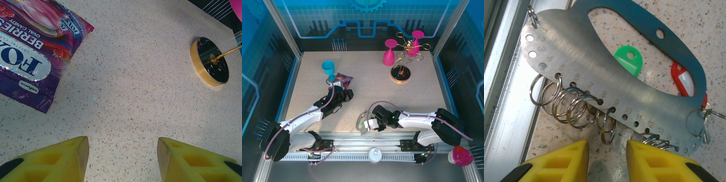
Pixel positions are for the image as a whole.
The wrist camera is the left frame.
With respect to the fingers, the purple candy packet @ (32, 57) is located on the left.
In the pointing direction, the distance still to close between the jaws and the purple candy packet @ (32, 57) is 0.106 m.
